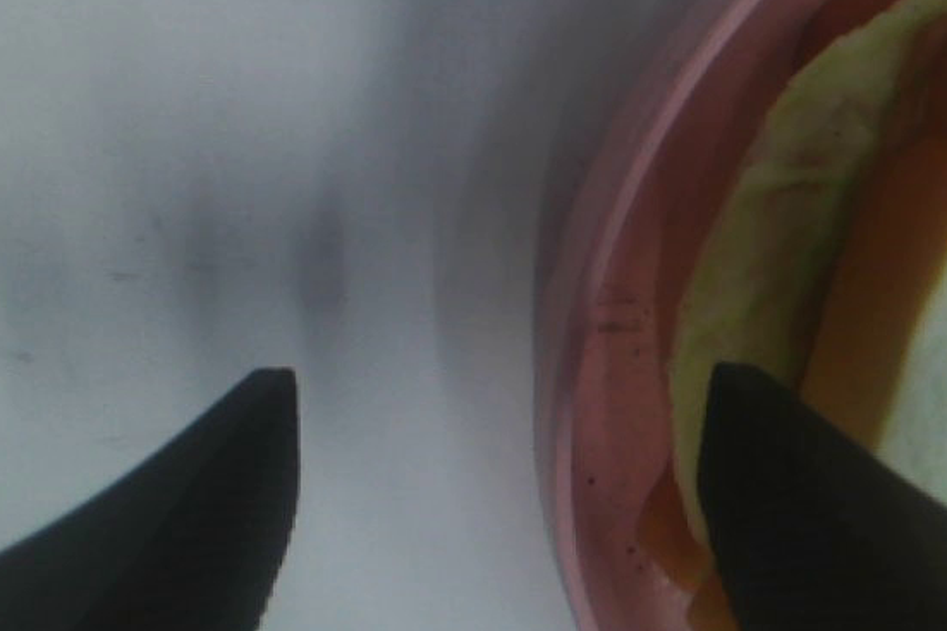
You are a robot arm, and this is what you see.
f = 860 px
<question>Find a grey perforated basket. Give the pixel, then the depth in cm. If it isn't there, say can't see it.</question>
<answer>can't see it</answer>
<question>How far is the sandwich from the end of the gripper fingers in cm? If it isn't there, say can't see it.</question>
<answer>6.5</answer>
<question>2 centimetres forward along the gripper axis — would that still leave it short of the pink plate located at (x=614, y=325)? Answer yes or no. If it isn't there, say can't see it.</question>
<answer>Yes.</answer>
